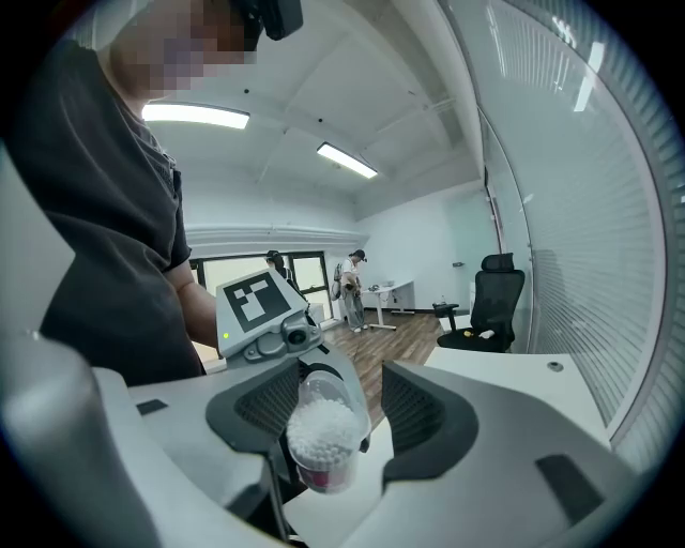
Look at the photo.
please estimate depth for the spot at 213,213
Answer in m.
~1.981 m
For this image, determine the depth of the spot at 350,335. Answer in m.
~2.817 m
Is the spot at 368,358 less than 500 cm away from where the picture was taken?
yep
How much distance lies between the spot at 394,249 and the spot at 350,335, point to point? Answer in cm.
~208.2 cm
